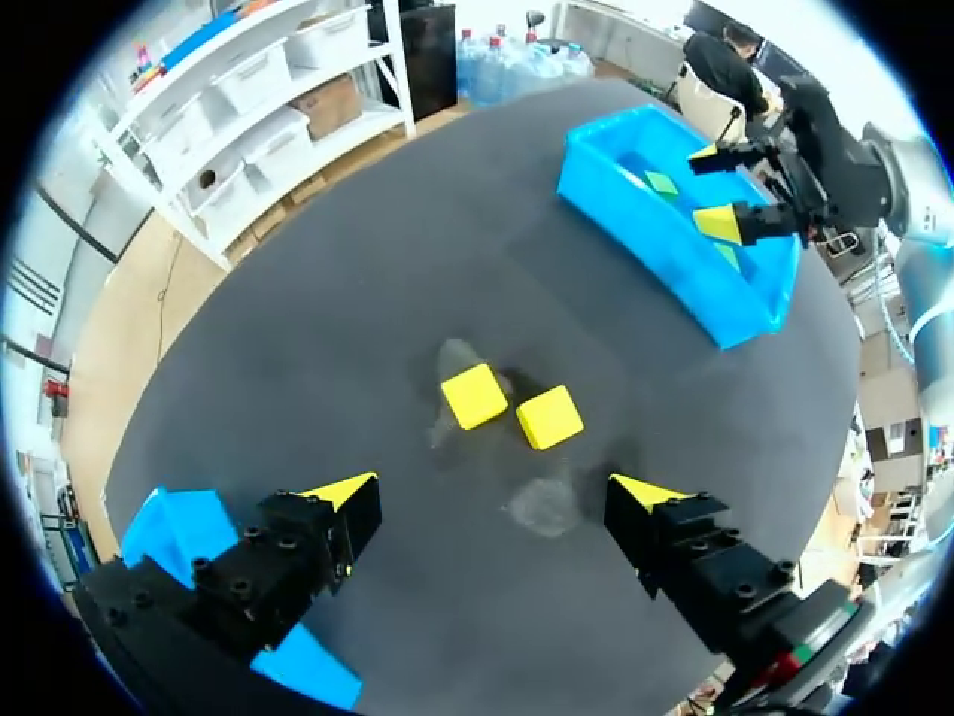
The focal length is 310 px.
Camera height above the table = 21.3 cm
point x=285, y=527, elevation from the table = 14.3 cm
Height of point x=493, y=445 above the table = 0.0 cm
